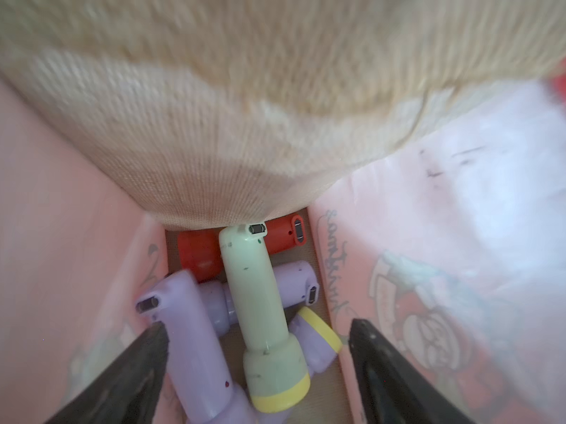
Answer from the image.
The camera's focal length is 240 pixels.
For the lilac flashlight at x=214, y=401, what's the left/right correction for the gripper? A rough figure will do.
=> 0.03 m left
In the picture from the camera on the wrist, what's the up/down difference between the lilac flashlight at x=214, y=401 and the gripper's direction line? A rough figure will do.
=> 0.10 m down
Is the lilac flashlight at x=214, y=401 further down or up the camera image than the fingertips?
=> Down
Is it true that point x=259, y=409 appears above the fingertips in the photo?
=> No
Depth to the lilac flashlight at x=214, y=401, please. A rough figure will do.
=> Approximately 0.16 m
